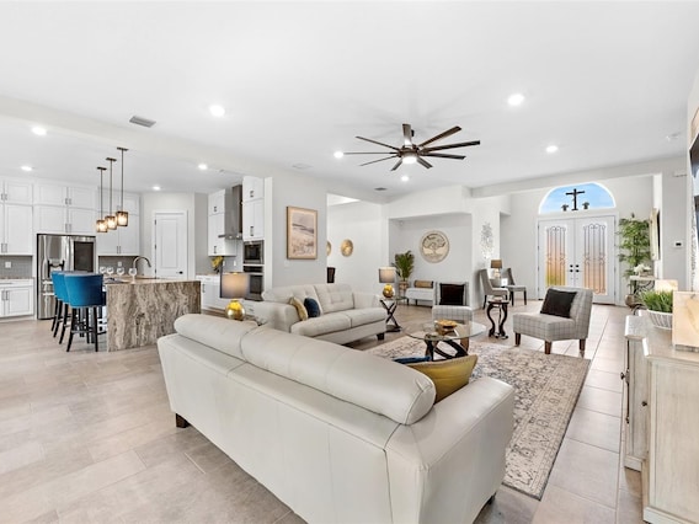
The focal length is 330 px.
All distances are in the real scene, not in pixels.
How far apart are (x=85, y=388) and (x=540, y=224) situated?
10.8 m

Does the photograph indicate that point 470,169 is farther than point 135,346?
Yes

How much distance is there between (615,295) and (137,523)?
10661 mm

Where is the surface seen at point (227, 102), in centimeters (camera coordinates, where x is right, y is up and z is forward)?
(-126, 165, 346)

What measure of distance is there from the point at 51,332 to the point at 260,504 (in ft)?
19.1

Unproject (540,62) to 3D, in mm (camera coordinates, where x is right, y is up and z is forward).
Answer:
(1568, 1635, 2705)

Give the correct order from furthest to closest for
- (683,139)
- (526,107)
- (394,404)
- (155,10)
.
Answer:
1. (683,139)
2. (526,107)
3. (155,10)
4. (394,404)

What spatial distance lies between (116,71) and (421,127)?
10.2 ft

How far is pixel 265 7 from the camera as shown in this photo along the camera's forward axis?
2.13 metres

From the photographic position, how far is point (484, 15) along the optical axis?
7.14 feet

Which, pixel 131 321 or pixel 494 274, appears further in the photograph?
pixel 494 274

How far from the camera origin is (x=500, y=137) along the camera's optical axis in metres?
4.39

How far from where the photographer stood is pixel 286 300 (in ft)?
15.3

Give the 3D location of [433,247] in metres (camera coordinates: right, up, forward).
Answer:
(2.20, 0.36, 8.62)

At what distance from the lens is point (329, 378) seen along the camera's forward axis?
4.47 ft

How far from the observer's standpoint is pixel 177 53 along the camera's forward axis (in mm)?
2607

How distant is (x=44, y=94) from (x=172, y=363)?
3.05 meters

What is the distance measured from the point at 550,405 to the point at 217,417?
2643 millimetres

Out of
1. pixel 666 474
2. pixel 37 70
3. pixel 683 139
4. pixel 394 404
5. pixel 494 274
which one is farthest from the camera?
pixel 494 274

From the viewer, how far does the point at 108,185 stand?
23.6 feet

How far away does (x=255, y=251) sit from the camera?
6.19 metres

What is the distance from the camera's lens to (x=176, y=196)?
26.9ft

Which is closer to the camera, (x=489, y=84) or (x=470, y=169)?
(x=489, y=84)
